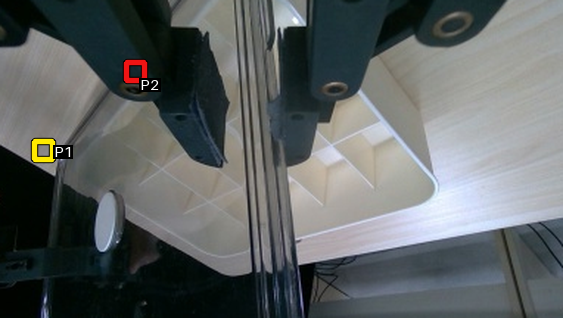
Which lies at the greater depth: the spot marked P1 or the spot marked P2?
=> the spot marked P1
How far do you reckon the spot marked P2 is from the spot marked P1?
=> about 506 millimeters
